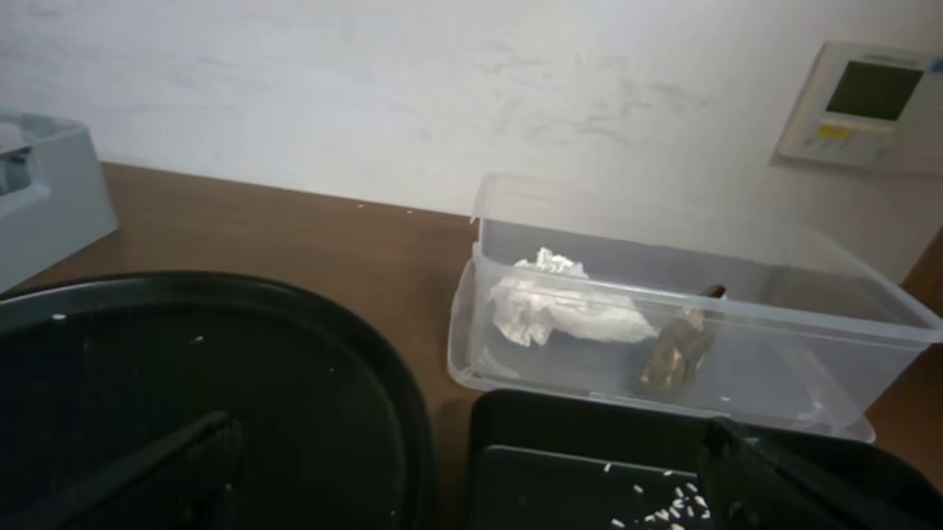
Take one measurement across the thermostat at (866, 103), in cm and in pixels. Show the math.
Physical span ≈ 13.0 cm
Edges: (858, 167), (874, 46)
Span in the image = √((874 - 858)² + (167 - 46)²) = 122 px
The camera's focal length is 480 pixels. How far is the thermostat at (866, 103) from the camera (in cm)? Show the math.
Depth = focal length · physical span / span in the image = 480 · 13.0 / 122 = 51.1 cm
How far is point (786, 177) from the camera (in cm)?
57.2
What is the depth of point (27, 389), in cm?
29.7
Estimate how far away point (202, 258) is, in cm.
46.0
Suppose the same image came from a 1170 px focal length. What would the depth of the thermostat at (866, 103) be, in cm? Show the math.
Depth = focal length · physical span / span in the image = 1170 · 13.0 / 122 = 124.7 cm
